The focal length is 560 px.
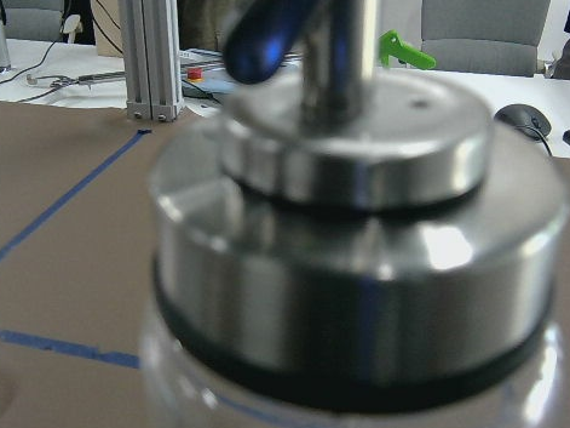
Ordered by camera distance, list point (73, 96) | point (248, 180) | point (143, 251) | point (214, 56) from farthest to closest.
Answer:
point (214, 56), point (73, 96), point (143, 251), point (248, 180)

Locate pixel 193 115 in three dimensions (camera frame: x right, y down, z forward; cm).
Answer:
(-11.5, -12.3, 69.2)

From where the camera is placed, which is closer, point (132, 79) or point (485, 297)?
point (485, 297)

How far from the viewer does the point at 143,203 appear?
527mm

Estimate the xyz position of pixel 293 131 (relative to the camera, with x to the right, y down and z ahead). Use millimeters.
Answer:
(4, -36, 241)

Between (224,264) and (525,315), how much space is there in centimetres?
16.2

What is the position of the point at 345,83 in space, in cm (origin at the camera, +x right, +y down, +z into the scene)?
(2.6, -5.6, 23.7)

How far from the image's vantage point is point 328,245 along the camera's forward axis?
218 mm

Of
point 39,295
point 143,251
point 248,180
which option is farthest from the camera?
point 143,251

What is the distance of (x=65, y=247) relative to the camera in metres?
0.459

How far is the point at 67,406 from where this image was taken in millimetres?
323

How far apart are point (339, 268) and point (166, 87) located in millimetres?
513

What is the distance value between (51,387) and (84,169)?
299mm

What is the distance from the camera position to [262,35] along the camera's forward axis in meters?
0.176

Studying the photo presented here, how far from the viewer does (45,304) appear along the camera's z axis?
0.399 m

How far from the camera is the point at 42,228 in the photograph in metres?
0.483

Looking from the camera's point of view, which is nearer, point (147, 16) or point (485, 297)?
point (485, 297)

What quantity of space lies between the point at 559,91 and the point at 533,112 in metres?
0.255

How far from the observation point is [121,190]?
54.4 centimetres

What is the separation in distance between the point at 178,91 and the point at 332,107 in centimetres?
47.1

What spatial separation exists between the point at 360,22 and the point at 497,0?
199.9 cm

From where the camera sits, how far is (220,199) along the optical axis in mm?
249

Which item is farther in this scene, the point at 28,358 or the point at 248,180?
the point at 28,358
